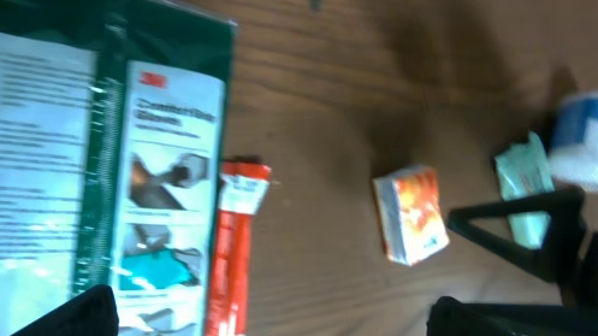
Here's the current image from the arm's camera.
Let me know the depth of pixel [286, 136].
Answer:
~29.5 cm
How far into the scene is pixel [76, 65], counting from the camera?
Answer:
~20.6 cm
camera-to-pixel [439, 83] minus camera-to-pixel [220, 110]?
Answer:
~13.2 cm
